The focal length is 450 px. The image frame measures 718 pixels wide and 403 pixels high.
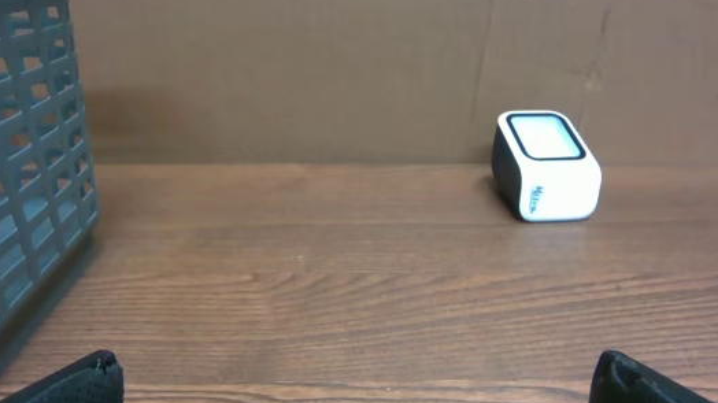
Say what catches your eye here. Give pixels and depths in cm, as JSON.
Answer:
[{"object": "basket wall", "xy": [4, 204], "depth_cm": 27.0}, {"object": "scanner", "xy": [544, 166], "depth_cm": 45.8}]

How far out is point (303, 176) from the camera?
0.575 meters

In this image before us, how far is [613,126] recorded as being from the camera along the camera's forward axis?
23.61 inches

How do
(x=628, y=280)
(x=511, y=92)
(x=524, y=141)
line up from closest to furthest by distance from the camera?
1. (x=628, y=280)
2. (x=524, y=141)
3. (x=511, y=92)

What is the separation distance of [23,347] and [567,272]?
44.4 centimetres

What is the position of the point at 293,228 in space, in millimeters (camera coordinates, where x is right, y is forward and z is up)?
(-68, 463, -28)

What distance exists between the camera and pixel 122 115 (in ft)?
1.906

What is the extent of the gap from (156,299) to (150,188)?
22.1 centimetres

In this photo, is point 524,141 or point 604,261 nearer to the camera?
point 604,261

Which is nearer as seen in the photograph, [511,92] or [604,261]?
[604,261]

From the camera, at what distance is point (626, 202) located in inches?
20.55

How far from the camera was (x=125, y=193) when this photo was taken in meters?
0.527

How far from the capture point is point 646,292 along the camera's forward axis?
379 mm

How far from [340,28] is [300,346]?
0.380 meters

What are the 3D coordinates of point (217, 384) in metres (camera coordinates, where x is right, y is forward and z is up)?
(-0.094, 0.288, -0.121)

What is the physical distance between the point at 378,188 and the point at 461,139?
0.144 metres

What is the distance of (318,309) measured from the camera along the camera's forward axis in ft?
1.164

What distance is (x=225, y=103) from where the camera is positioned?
22.68 inches
